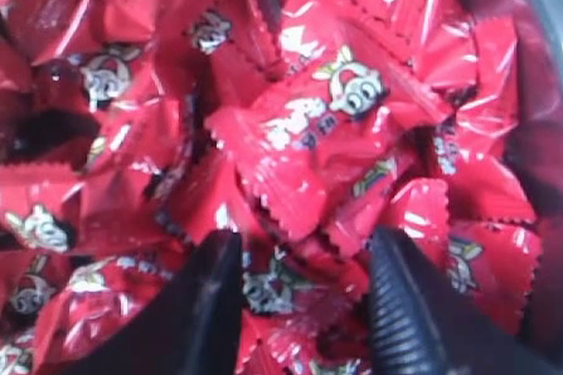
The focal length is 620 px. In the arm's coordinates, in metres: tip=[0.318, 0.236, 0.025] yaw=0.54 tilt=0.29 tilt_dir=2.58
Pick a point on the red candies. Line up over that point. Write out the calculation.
Red candies: at (325, 101)
Spot straight below the gripper: (313, 256)
Error right in the image ≈ 0.002 m
Error up in the image ≈ 0.032 m
Image right, in the arm's axes = (cos(yaw), sin(yaw)) = (cos(0.54), sin(0.54)) = (0.858, 0.514)
Image up, in the arm's axes = (-sin(yaw), cos(yaw)) = (-0.514, 0.858)
Move = error right × image right + error up × image up = 0.002 × (0.858, 0.514) + 0.032 × (-0.514, 0.858) = (-0.015, 0.028) m
Target = tip + move = (0.318, 0.236) + (-0.015, 0.028) = (0.303, 0.264) m
Length of the move = √((-0.015)² + 0.028²) = 0.032 m
Lined up before the move (within 0.02 m)? 0.032 ≥ 0.02, so no
